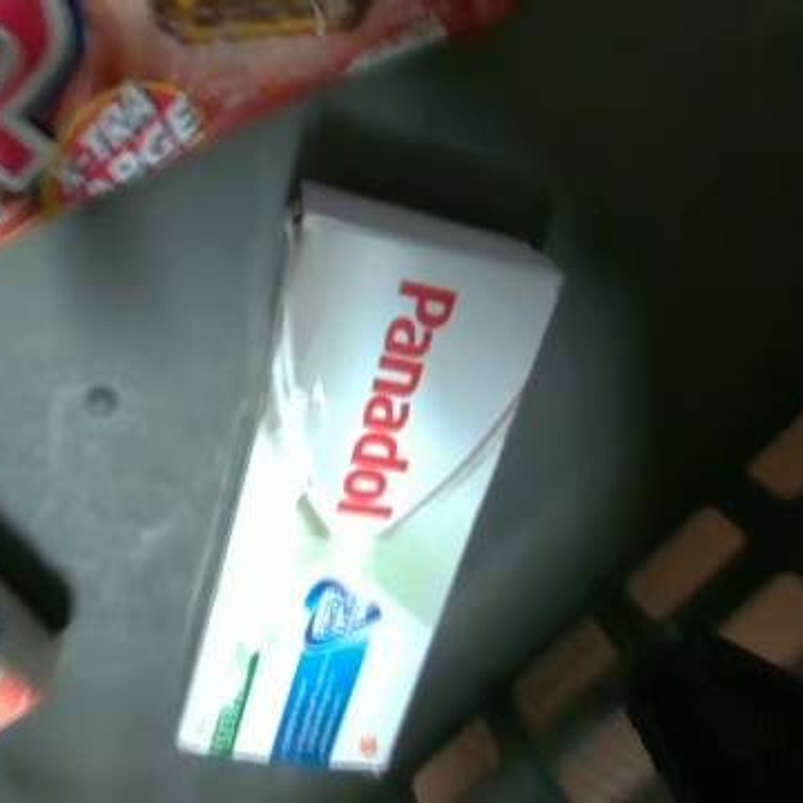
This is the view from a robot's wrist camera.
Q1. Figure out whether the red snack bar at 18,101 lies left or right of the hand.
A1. left

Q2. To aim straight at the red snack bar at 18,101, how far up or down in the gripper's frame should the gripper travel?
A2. up: 6.5 centimeters

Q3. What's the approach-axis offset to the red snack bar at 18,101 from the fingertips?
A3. 5.6 centimeters

